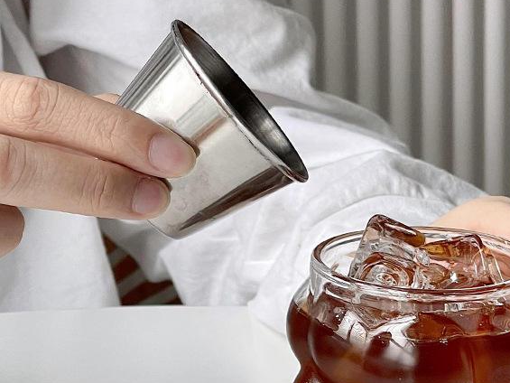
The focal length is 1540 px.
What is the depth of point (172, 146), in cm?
42.2
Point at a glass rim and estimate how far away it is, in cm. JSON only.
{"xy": [431, 294], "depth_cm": 39.1}
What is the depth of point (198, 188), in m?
0.441
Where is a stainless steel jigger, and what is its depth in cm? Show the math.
Location: (211, 131)
Edge pixels: (166, 37), (244, 203)
Size in pixels = √((244 − 166)² + (203 − 37)²) = 183 px
True size ≈ 5.1 cm
Depth = focal length × true size / size in pixels = 1540 × 5.1 / 183 = 42.9 cm
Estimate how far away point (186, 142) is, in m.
0.426
